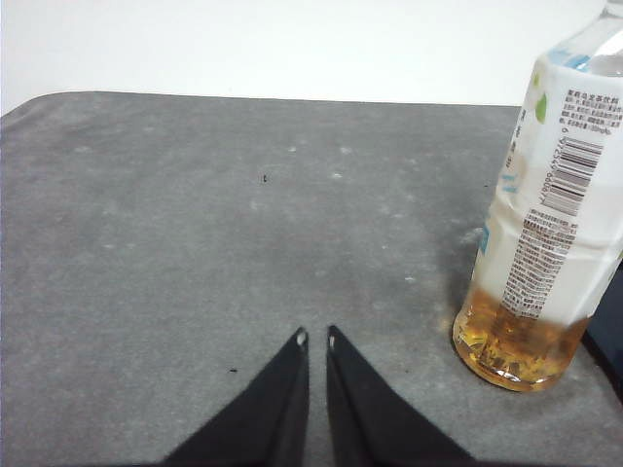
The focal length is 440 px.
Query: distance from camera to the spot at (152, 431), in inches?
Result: 8.7 inches
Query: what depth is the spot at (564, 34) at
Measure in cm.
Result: 65.8 centimeters
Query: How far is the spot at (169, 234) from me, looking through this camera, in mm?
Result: 365 millimeters
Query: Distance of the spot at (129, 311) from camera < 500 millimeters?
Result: yes
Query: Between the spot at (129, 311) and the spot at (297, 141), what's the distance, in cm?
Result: 32.4 centimeters
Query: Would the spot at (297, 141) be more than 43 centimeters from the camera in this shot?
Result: yes
